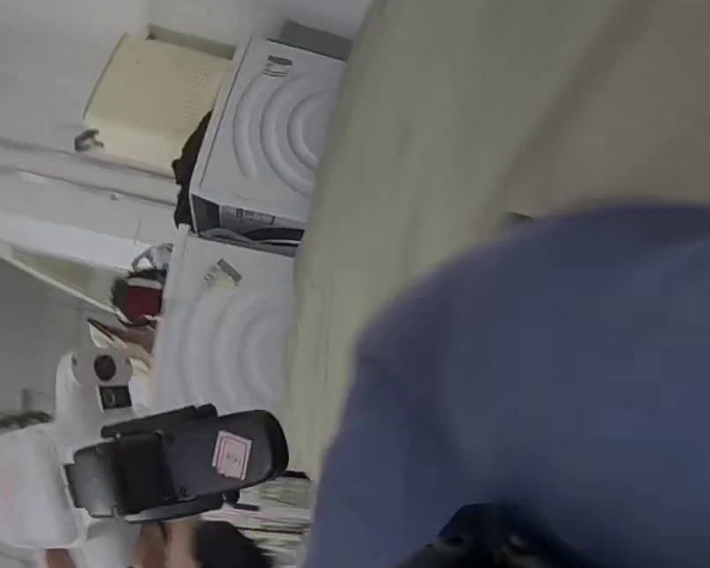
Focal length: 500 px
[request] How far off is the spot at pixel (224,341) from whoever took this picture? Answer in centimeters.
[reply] approx. 129.4 centimeters
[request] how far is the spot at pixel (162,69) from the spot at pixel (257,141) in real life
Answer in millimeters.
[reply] approx. 590 millimeters
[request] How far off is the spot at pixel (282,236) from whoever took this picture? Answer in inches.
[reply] approx. 55.5 inches
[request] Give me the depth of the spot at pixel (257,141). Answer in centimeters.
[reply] approx. 139.7 centimeters
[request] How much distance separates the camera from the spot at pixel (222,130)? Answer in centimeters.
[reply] approx. 138.0 centimeters
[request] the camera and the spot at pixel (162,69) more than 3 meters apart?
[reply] no
